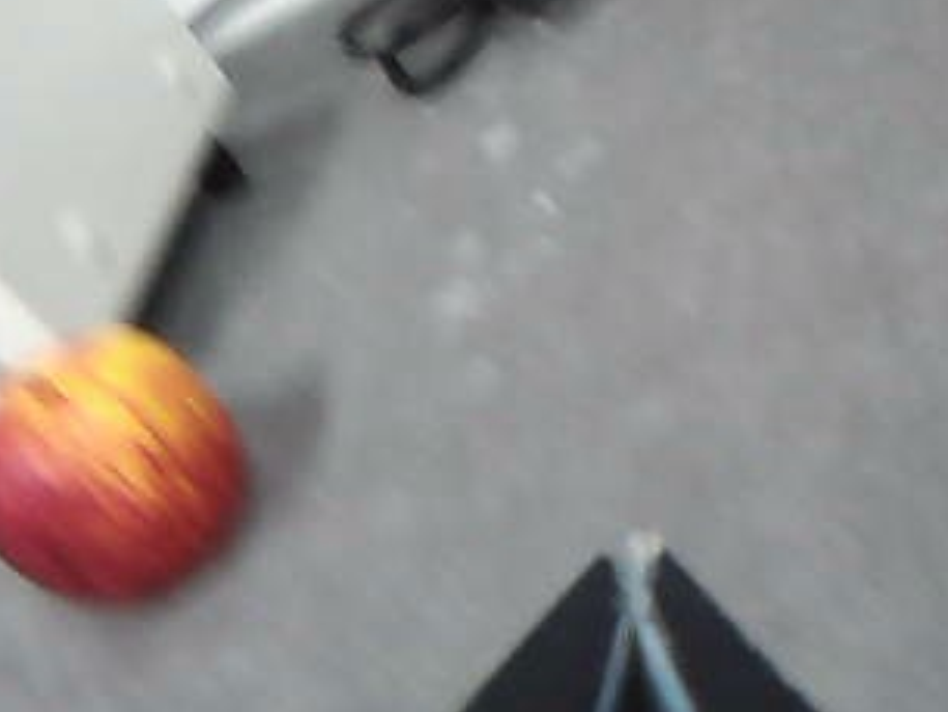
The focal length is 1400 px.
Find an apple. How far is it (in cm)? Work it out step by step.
Pixel: (101, 477)
Edge pixels: (10, 379), (197, 566)
Apparent size = sqrt((197 - 10)^2 + (566 - 379)^2) = 264 px
Physical size: about 7.4 cm
Distance from the camera = focal length * physical size / apparent size = 1400 * 7.4 / 264 = 39.2 cm
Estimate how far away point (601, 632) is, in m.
0.11
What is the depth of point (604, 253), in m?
0.43
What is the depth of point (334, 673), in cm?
34.5
